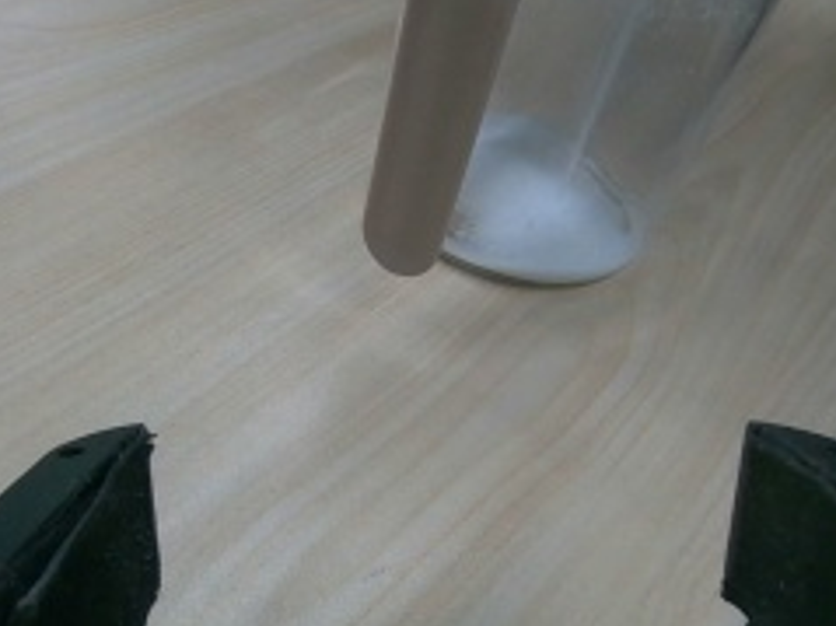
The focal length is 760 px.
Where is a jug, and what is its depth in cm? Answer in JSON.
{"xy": [550, 82], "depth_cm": 15.0}
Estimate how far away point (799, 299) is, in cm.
20.8
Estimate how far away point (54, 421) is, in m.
0.148
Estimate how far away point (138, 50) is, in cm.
23.4
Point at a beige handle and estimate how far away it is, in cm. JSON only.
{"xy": [418, 190], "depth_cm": 14.1}
